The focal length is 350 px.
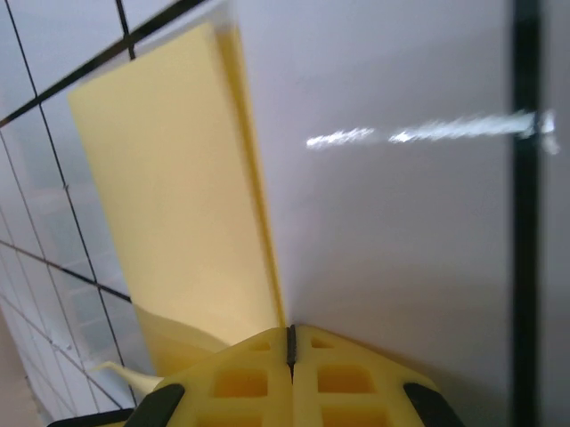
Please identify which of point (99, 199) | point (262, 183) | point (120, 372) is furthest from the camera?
point (120, 372)

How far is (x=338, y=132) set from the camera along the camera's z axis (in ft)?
0.223

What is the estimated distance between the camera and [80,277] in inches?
8.45

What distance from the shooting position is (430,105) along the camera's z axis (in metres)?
0.056

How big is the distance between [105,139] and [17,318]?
1.548 feet

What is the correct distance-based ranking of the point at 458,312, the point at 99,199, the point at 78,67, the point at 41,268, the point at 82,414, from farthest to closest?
the point at 82,414, the point at 41,268, the point at 99,199, the point at 78,67, the point at 458,312

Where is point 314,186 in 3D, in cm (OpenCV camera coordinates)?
(0.6, -0.7, 7.5)

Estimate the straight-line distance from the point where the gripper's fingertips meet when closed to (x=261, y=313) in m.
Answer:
0.013

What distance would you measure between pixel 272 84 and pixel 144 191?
7.0 centimetres

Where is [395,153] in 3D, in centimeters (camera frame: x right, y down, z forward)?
(2.0, -1.1, 6.2)

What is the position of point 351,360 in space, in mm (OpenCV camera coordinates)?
(13, 29, 70)

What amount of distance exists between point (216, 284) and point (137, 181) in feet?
0.158

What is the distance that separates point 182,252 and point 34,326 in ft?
1.265

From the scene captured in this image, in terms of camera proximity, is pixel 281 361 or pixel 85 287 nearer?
pixel 281 361

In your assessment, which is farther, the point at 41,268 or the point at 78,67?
the point at 41,268

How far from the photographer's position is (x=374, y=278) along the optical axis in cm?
7.3

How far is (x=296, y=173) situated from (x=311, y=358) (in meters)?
0.039

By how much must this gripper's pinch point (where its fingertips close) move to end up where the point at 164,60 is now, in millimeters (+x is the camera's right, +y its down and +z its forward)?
(-35, -78, 4)

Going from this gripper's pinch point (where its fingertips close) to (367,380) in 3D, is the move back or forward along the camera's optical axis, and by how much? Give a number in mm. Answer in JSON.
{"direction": "back", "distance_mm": 25}

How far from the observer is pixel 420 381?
63mm

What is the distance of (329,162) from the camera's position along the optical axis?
2.82 inches

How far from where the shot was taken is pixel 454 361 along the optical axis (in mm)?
66

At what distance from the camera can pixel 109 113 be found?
0.126m

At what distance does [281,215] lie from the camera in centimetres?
8.3

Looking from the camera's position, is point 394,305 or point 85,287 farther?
point 85,287

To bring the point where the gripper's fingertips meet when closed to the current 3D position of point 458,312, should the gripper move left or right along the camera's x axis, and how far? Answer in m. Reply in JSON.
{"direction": "right", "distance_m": 0.029}
